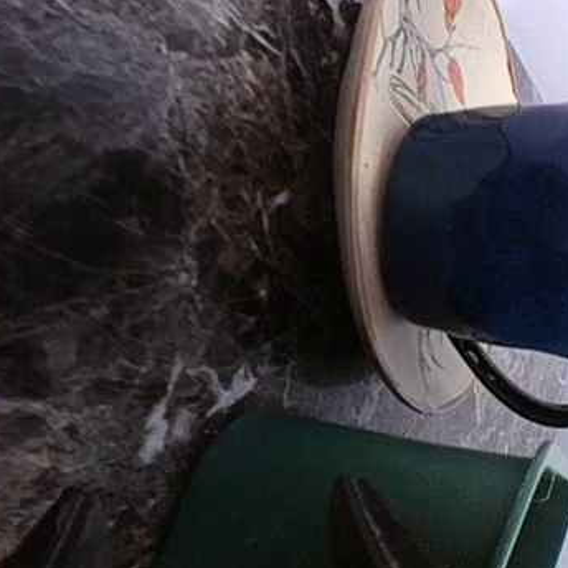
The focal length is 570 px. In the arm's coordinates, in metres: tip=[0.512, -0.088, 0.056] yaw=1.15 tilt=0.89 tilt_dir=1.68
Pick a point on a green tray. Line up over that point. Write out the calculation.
Green tray: at (248, 534)
Spot straight below the gripper: (86, 444)
Gap right in the image ~ 0.024 m
Gap up in the image ~ -0.023 m
Image right, in the arm's axes = (cos(yaw), sin(yaw)) = (cos(1.15), sin(1.15)) = (0.408, 0.913)
Image up, in the arm's axes = (-sin(yaw), cos(yaw)) = (-0.913, 0.408)
Move = gap right * image right + gap up * image up = 0.024 * (0.408, 0.913) + (-0.023) * (-0.913, 0.408) = (0.031, 0.013) m
Target = tip + move = (0.512, -0.088) + (0.031, 0.013) = (0.543, -0.075) m
Distance to move = sqrt(0.031**2 + 0.013**2) = 0.034 m
Lined up before the move (within 0.02 m)? 0.034 >= 0.02, so no
